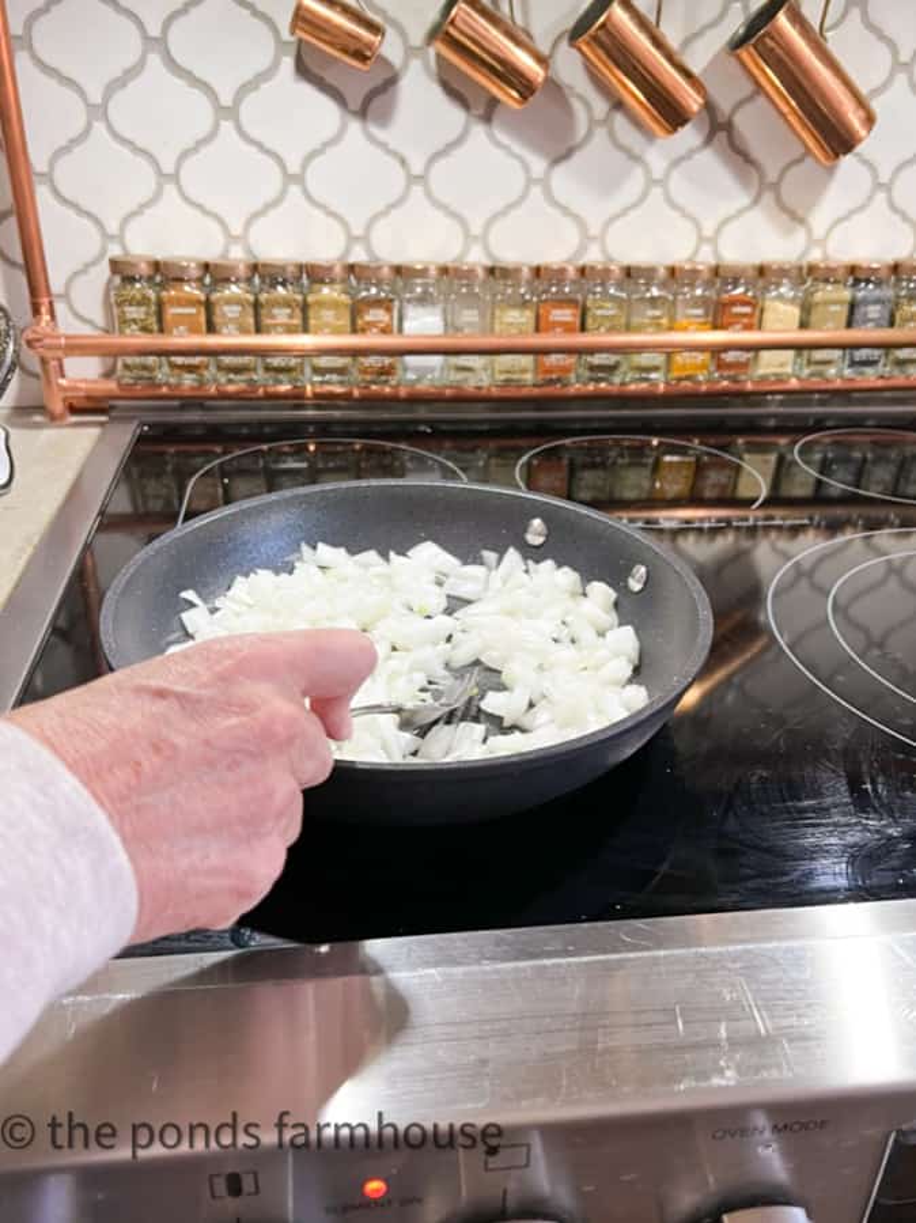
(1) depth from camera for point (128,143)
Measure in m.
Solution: 0.993 meters
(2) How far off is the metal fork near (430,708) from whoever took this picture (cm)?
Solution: 68.0 centimeters
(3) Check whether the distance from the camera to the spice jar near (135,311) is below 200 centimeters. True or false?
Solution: true
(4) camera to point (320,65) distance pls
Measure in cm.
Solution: 98.2 centimeters
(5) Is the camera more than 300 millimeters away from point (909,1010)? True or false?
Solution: true
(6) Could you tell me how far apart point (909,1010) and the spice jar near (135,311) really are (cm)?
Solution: 71.5 centimeters
